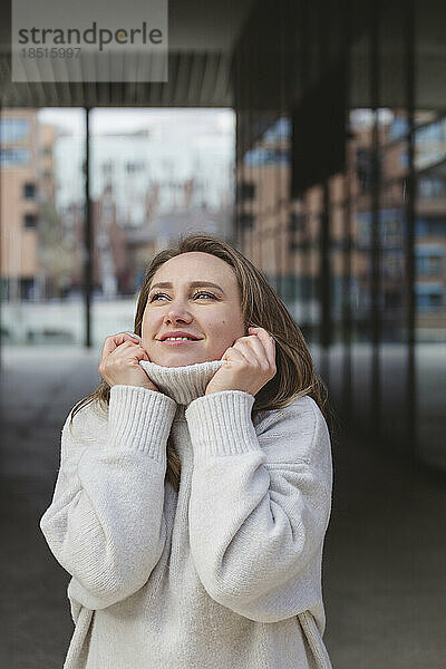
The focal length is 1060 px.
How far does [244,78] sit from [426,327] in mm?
4495

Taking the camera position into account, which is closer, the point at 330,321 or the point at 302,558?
the point at 302,558

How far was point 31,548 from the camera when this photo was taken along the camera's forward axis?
226 inches

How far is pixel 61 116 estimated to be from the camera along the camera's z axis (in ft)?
17.7

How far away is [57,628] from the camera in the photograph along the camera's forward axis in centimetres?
461

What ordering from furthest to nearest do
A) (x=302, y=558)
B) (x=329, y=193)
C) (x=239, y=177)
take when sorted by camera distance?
(x=329, y=193)
(x=239, y=177)
(x=302, y=558)

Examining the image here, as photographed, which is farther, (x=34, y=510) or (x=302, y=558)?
(x=34, y=510)

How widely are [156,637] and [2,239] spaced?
22.9ft

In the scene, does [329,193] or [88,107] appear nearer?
[88,107]

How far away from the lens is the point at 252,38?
5273 mm

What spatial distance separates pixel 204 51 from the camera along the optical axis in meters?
4.66

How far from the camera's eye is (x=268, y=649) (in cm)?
157

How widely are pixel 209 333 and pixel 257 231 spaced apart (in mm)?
7507

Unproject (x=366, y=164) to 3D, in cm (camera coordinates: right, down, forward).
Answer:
(134, -159, 990)

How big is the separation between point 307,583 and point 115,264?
5246 millimetres

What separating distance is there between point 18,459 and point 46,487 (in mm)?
2163

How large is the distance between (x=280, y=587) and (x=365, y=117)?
729 centimetres

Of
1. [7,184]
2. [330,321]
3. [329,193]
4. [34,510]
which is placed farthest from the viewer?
[330,321]

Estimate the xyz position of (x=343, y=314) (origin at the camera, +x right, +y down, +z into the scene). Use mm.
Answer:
(1442, -233, 12586)

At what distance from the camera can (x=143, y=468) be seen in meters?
1.54

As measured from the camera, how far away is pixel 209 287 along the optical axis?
1663mm

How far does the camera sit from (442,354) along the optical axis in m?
9.24

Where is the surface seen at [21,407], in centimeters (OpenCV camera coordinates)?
(-216, 79, 1136)
